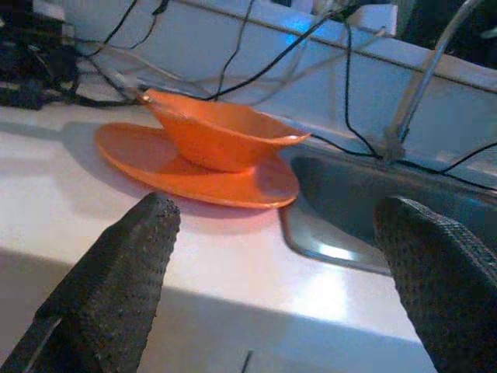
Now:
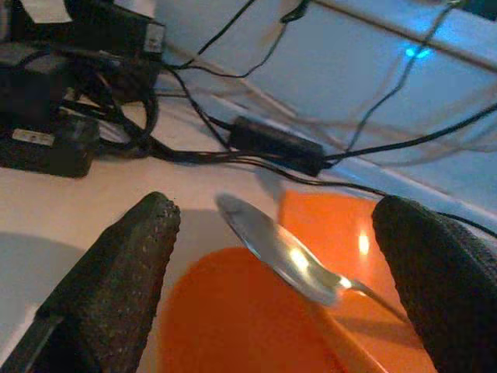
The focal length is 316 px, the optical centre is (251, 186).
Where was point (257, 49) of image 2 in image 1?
[144, 36]
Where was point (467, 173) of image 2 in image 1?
[294, 100]
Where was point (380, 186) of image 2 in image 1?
hidden
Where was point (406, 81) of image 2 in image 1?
[241, 45]
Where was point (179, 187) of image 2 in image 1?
[102, 116]
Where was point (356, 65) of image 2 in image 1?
[210, 39]
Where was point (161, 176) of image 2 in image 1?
[89, 112]
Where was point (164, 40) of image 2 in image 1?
[76, 36]
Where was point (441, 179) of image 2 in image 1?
[281, 106]
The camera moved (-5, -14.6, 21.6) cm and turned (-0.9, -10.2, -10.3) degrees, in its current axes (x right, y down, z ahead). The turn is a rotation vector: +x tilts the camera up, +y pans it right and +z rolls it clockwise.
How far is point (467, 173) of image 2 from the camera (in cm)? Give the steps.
Same point in image 1: (294, 100)
Lens distortion: small
Corrected for the turn = (294, 100) rotated by (0.9, 10.2, 10.3) degrees = (370, 105)
Disparity in x = 370 − 467 = -97 px
Pixels from centre = 370 − 251 = 119 px
Depth = (focal length × move right − pixels from centre × move ahead) ÷ disparity = (316 × (-5) − 119 × 21.6) ÷ (-97) = (-1580 − 2570.4) ÷ (-97) = -4150.4 ÷ (-97) = 42.8 cm
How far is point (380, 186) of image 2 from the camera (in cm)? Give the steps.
Same point in image 1: hidden, so can't triangulate
Estimated depth ≈ 44.5 cm
